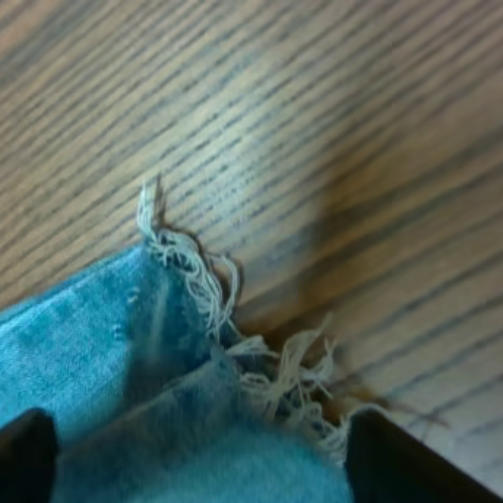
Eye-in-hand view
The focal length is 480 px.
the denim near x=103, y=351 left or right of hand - left
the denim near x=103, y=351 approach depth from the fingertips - 1.6 inches
